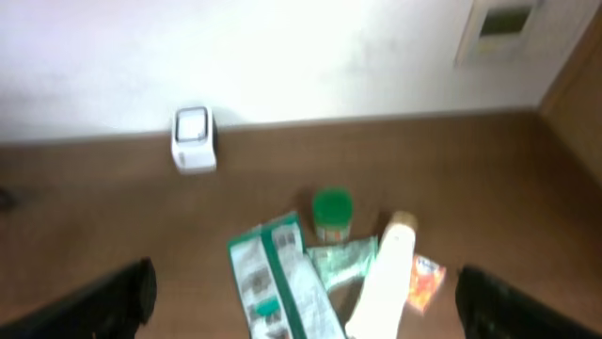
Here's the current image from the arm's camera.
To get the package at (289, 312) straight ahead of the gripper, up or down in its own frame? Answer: Down.
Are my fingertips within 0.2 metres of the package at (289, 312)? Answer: Nope.
